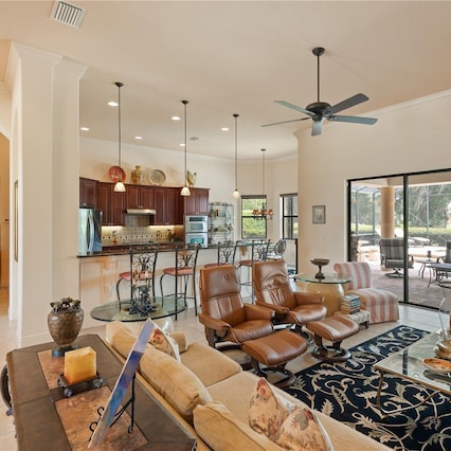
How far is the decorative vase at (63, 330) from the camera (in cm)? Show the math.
Edge pixels: (63, 298), (63, 355)
Physical size ≈ 33.3 cm
Apparent size = 355 − 298 = 57 px
Focal length ≈ 320 px
Depth = focal length × physical size / apparent size = 320 × 33.3 / 57 = 186.9 cm
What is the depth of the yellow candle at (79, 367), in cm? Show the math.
Edge pixels: (79, 348), (79, 382)
Physical size ≈ 16.4 cm
Apparent size = 382 − 348 = 34 px
Depth = focal length × physical size / apparent size = 320 × 16.4 / 34 = 154.4 cm
